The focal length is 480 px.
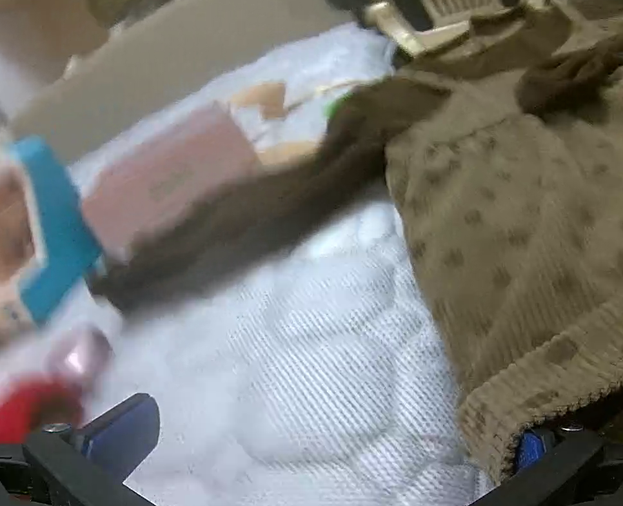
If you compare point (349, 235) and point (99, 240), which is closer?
point (349, 235)

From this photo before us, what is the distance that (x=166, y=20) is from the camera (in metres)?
1.463

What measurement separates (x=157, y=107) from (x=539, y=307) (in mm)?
1692

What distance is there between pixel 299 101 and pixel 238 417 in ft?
1.730

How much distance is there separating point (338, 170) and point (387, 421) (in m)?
0.193

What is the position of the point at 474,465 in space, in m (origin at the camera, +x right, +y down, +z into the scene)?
(0.058, 0.074, 0.152)

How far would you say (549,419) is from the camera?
100 mm

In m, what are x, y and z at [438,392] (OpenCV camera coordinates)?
(0.051, 0.055, 0.183)

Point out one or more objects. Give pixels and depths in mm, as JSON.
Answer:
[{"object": "dark brown sleeve", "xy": [245, 217], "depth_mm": 345}, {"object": "dark brown fabric bow", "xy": [587, 69], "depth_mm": 250}, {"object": "pink rectangular box", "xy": [168, 185], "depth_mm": 505}, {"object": "teal-edged box", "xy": [51, 217], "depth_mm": 480}, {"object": "white quilted mattress", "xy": [309, 372], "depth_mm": 222}]

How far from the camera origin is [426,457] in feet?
0.534

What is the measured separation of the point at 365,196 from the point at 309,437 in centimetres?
19.0

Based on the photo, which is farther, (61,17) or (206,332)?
(61,17)

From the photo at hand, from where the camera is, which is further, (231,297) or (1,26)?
(1,26)

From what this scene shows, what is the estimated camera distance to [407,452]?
168 mm

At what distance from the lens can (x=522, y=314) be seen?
14.8 cm

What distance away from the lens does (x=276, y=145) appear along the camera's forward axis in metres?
0.534

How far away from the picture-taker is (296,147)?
49.1 cm

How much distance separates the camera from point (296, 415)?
0.202 metres
